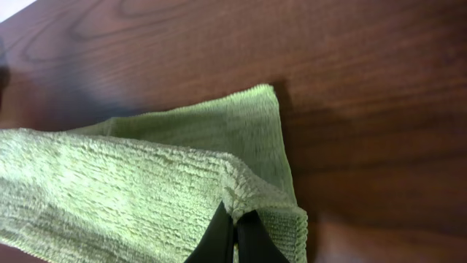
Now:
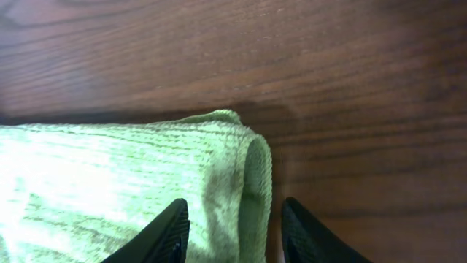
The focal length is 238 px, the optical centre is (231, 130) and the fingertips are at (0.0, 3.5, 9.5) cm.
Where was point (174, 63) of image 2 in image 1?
[214, 55]
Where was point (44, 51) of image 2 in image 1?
[106, 55]
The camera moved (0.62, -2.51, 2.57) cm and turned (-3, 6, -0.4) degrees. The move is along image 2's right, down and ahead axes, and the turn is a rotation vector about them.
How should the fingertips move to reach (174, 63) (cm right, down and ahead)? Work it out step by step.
In image 1: (214, 55)
Lens distortion: small
With the camera's turn undone = (214, 55) rotated by (3, -6, 0.4) degrees = (189, 40)
Shift in y = 40 − 63 = -23 px
Pixels from centre = 40 − 130 = -90 px
Depth = (focal length × move down − pixels from centre × move ahead) ÷ shift = (238 × (-2.51) − (-90) × 2.57) ÷ (-23) = (-597.38 − (-231.3)) ÷ (-23) = -366.08 ÷ (-23) = 15.9 cm
Right of the camera = (x − centre x) × depth ÷ focal length = (174 − 231) × 15.9 ÷ 238 = -3.8 cm
Down from the camera = (y − centre y) × depth ÷ focal length = (63 − 130) × 15.9 ÷ 238 = -4.5 cm
From the fingertips = (right, down, depth) − fingertips = (-3.8, -4.5, 15.9) − (0.0, 3.5, 9.5) = (-3.8, -8.0, 6.4) cm
Is that point where the fingertips would close? no
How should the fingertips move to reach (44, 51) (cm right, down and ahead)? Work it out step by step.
In image 1: (106, 55)
Lens distortion: small
With the camera's turn undone = (106, 55) rotated by (3, -6, 0.4) degrees = (70, 35)
Shift in x = 70 − 44 = 26 px
Pixels from centre = 70 − 231 = -161 px
Depth = (focal length × move right − pixels from centre × move ahead) ÷ shift = (238 × 0.62 − (-161) × 2.57) ÷ 26 = (147.56 − (-413.77)) ÷ 26 = 561.33 ÷ 26 = 21.6 cm
Right of the camera ≈ -17.3 cm
Down from the camera ≈ -7.3 cm
From the fingertips = (right, down, depth) − fingertips = (-17.3, -7.3, 21.6) − (0.0, 3.5, 9.5) = (-17.3, -10.8, 12.1) cm
Is that point where the fingertips would close? no
